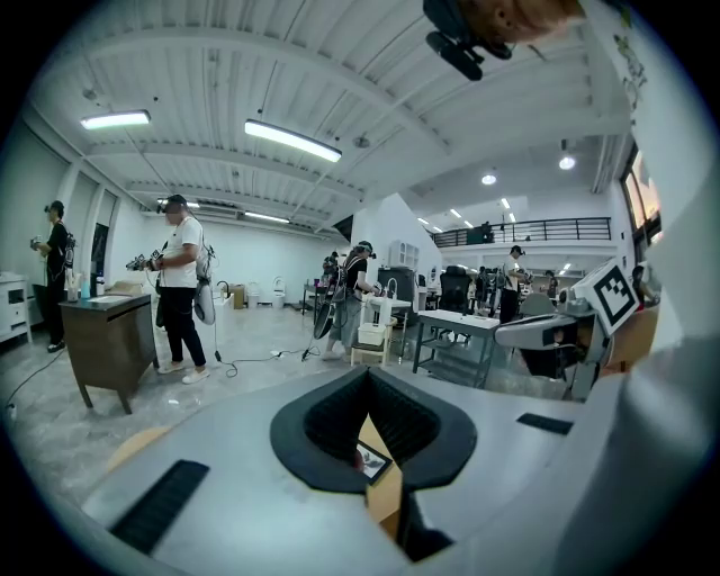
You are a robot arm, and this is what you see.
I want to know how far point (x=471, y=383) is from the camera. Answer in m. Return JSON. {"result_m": 1.31}
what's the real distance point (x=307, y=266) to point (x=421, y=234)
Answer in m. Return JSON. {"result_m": 3.67}
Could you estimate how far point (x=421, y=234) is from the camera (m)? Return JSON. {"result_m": 4.79}
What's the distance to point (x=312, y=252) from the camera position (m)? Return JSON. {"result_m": 5.36}
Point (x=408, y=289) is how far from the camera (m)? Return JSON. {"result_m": 2.70}
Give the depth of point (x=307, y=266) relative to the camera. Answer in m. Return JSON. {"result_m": 5.30}
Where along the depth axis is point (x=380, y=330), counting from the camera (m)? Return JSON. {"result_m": 1.65}
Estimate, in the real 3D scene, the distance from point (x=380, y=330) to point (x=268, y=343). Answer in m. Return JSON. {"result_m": 1.74}
